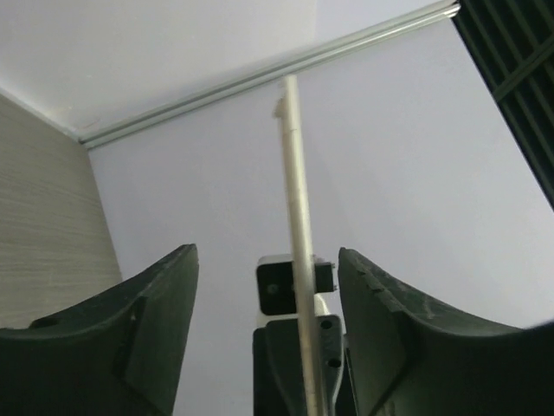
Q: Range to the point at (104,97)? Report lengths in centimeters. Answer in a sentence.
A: The camera sees the point at (104,97) at a depth of 76.2 centimeters.
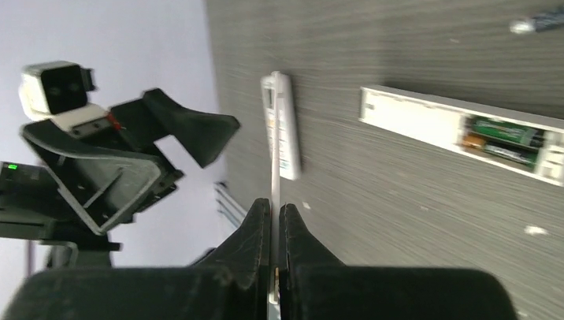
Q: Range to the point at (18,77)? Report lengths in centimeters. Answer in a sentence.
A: The camera sees the point at (18,77) at a depth of 58.6 centimeters.
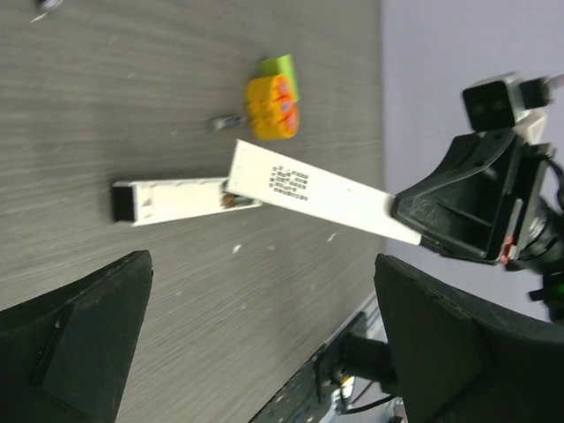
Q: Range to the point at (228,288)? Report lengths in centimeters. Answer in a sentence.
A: The camera sees the point at (228,288) at a depth of 37.0 centimeters.
